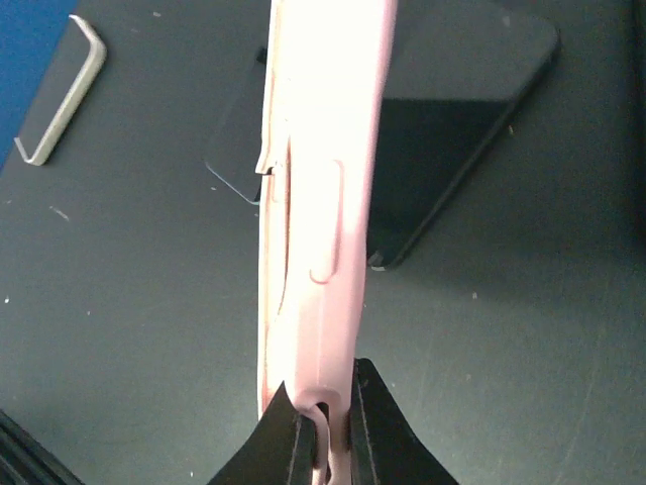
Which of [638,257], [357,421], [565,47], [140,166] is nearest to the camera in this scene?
[357,421]

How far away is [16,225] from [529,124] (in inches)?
20.04

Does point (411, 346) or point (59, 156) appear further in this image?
point (59, 156)

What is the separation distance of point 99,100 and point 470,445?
1.361 feet

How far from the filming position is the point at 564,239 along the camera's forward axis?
0.580 ft

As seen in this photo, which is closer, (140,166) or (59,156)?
(140,166)

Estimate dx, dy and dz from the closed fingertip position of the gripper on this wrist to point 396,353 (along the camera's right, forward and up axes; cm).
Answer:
(3.8, 11.5, -2.5)

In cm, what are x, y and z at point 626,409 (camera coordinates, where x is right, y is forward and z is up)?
(12.6, 16.0, -6.8)

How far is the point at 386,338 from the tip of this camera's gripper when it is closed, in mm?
124

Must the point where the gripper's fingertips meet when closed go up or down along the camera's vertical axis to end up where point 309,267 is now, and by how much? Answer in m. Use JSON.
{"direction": "up", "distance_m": 0.030}

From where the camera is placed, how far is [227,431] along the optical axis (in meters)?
0.26

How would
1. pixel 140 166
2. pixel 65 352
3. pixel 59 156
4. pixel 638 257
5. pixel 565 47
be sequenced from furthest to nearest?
1. pixel 59 156
2. pixel 65 352
3. pixel 140 166
4. pixel 565 47
5. pixel 638 257

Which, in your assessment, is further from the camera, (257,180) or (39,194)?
(39,194)

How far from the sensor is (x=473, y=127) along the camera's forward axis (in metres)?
0.20

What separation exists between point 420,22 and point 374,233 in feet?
0.40

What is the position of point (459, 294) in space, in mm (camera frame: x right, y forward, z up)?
(70, 197, -25)

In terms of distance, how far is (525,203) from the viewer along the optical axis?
0.19m

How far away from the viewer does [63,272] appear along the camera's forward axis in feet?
1.25

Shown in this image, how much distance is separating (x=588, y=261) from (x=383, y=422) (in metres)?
0.15

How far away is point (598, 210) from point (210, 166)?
0.23 metres

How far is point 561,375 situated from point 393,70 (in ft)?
0.58

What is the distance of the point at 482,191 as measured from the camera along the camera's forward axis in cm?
19.6

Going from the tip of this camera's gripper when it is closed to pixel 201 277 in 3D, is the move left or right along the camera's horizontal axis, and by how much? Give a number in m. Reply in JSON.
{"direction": "left", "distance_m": 0.088}

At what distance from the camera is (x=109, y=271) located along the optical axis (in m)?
0.34

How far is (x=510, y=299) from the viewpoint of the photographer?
186mm

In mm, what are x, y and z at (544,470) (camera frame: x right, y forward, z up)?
(99, 172, -100)

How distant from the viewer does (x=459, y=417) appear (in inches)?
7.53
